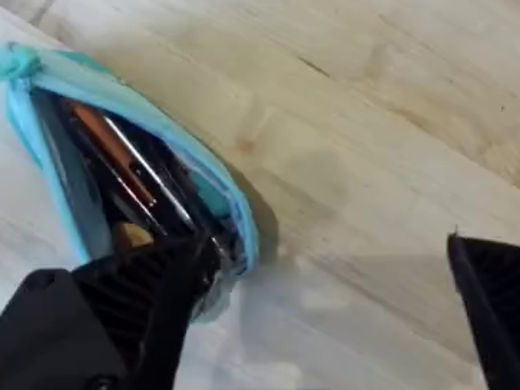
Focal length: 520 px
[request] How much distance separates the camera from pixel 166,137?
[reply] approximately 0.326 m
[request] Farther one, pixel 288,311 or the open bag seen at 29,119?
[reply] pixel 288,311
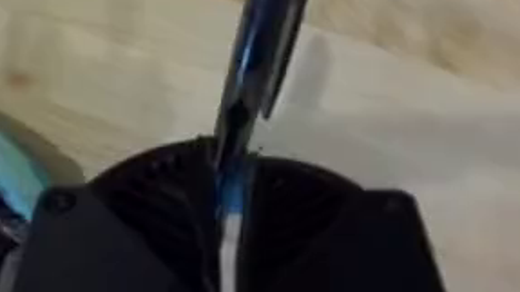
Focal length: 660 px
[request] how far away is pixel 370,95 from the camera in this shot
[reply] approximately 0.395 m
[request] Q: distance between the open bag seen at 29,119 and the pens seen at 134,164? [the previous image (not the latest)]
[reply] approximately 0.073 m
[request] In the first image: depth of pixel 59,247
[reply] approximately 0.424 m
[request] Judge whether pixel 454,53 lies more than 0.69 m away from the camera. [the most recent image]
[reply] no
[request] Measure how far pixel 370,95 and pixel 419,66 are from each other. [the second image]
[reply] approximately 0.034 m
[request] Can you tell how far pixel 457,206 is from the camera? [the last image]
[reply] approximately 0.399 m
